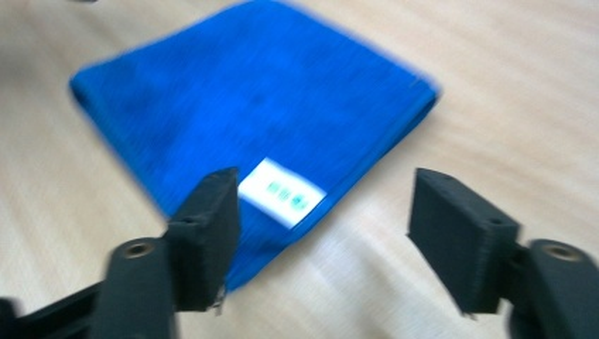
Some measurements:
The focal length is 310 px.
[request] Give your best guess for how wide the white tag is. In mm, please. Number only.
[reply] 23
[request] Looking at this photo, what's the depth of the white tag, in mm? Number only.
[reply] 141
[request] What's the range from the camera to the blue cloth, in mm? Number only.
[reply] 176
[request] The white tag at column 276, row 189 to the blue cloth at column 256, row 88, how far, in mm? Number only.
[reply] 67
